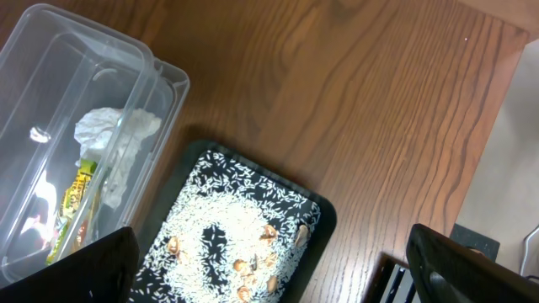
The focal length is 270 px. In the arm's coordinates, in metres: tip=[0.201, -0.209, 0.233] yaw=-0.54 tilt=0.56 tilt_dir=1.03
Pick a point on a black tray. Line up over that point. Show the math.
Black tray: at (157, 214)
Spot straight below the gripper: (267, 205)
Offset right in the image ≈ -0.133 m
Offset up in the image ≈ -0.011 m
Image right, in the arm's axes = (cos(yaw), sin(yaw)) = (cos(-0.54), sin(-0.54)) = (0.858, -0.514)
Image up, in the arm's axes = (-sin(yaw), cos(yaw)) = (0.514, 0.858)
Move = offset right × image right + offset up × image up = -0.133 × (0.858, -0.514) + (-0.011) × (0.514, 0.858) = (-0.120, 0.059) m
New position = tip + move = (0.201, -0.209) + (-0.120, 0.059) = (0.081, -0.150) m
Length of the move = √((-0.120)² + 0.059²) = 0.134 m
Lined up before moving (within 0.02 m)? 0.134 ≥ 0.02, so no
